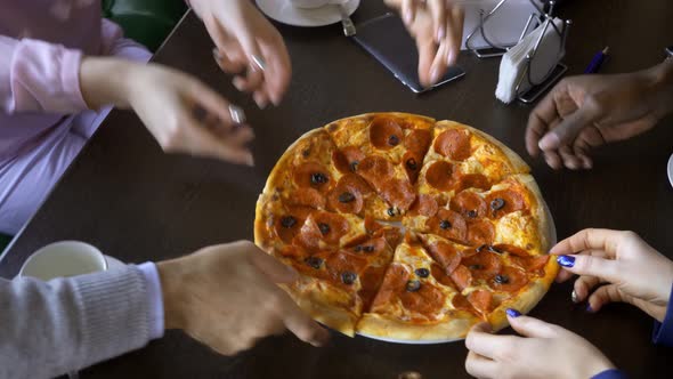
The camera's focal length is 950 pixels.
The pizza at pixel 407,227 has a width of 33.2cm.
The straight-line distance between the pizza at pixel 407,227 and the white cup at pixel 64,260 is 37.7cm.
Lengthwise, the white cup at pixel 64,260 comes in at around 8.1cm.
From the viewpoint of this photo, the black smartphone is 121.6cm away.
